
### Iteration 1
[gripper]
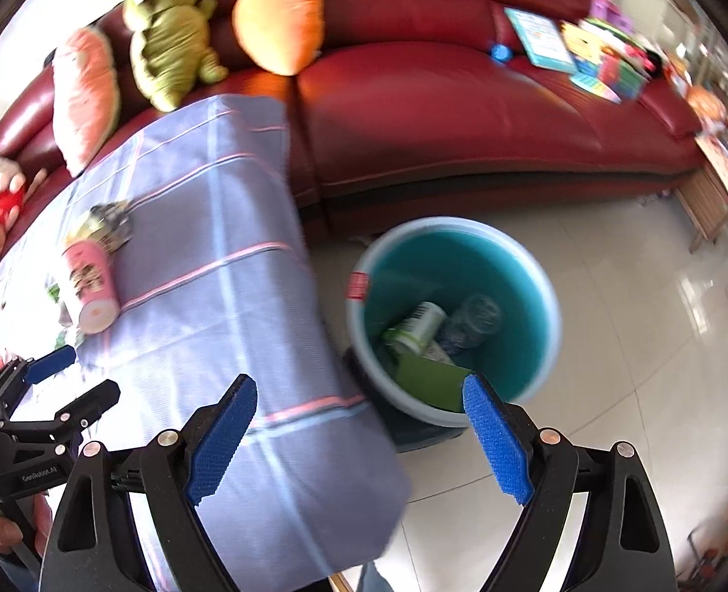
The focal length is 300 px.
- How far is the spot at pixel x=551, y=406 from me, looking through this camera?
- About 24.3 in
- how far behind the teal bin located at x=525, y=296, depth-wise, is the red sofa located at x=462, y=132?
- About 5.6 in
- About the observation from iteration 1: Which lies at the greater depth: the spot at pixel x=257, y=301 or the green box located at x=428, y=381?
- The green box located at x=428, y=381

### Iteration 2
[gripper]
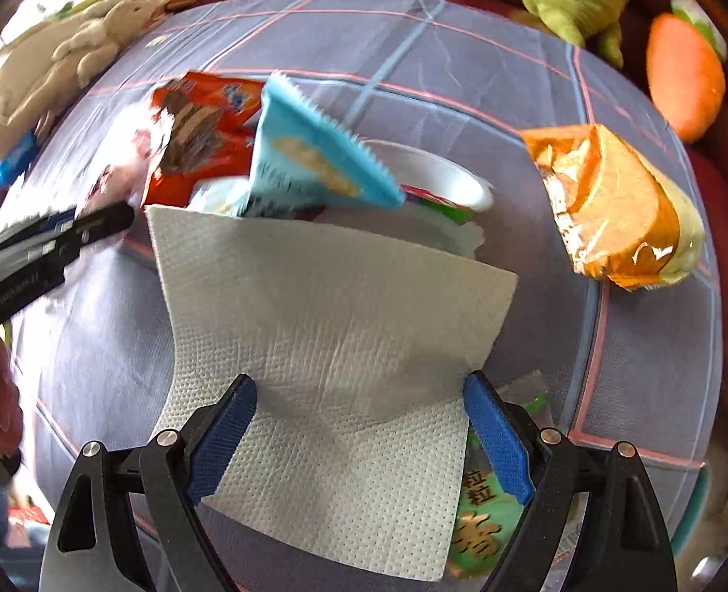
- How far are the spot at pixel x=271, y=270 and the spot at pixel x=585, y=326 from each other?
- About 5.8 in

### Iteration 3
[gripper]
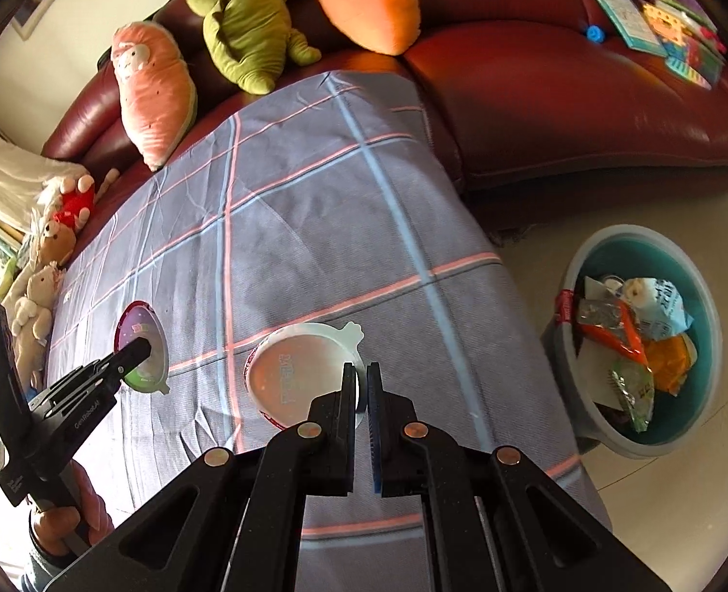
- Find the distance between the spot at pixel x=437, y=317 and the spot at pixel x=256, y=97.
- About 26.4 in
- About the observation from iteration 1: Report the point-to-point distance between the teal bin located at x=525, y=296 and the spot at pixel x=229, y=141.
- About 17.2 in
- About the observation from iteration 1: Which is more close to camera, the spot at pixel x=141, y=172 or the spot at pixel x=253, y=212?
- The spot at pixel x=253, y=212
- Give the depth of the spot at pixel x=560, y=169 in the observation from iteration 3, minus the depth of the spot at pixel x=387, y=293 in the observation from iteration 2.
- 11.5 in
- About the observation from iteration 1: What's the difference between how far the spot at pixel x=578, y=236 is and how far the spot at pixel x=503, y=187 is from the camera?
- About 8.7 in
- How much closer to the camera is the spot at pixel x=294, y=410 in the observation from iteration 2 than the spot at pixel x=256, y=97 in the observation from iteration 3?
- 17.3 in
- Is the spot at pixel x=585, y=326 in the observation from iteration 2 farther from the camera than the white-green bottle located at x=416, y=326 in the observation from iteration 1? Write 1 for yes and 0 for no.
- 0
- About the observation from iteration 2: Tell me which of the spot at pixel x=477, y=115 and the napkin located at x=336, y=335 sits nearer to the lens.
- The napkin located at x=336, y=335
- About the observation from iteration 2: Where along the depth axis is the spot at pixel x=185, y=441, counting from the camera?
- About 2.6 in
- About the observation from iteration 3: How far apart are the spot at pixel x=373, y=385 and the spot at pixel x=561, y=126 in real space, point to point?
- About 19.2 in
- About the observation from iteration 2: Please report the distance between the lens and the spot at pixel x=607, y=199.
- About 3.5 in
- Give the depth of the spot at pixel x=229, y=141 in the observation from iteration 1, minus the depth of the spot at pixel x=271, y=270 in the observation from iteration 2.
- 9.6 in
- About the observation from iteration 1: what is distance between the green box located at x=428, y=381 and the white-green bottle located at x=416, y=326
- About 4.4 in
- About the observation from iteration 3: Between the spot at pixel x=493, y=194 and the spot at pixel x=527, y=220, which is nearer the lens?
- The spot at pixel x=493, y=194
